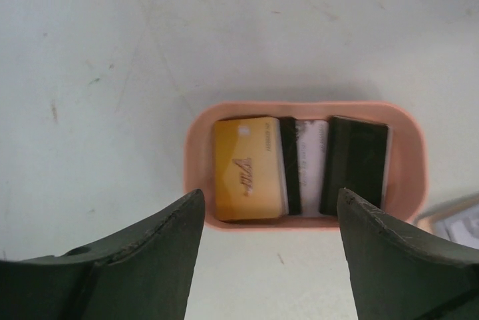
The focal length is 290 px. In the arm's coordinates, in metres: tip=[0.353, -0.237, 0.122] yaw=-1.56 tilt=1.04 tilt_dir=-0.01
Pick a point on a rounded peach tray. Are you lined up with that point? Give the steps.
Rounded peach tray: at (408, 185)
Spot straight below the gripper: (269, 199)
Error right in the image ≈ 0.113 m
Error up in the image ≈ 0.010 m
Image right, in the arm's axes = (cos(yaw), sin(yaw)) = (cos(-1.56), sin(-1.56)) = (0.011, -1.000)
Image up, in the arm's axes = (-sin(yaw), cos(yaw)) = (1.000, 0.011)
Move = error right × image right + error up × image up = 0.113 × (0.011, -1.000) + 0.010 × (1.000, 0.011) = (0.011, -0.113) m
Goal = tip + move = (0.353, -0.237) + (0.011, -0.113) = (0.364, -0.350) m
Length of the move = √(0.011² + (-0.113)²) = 0.114 m
Lined up (within 0.02 m)? 0.114 ≥ 0.02, so no
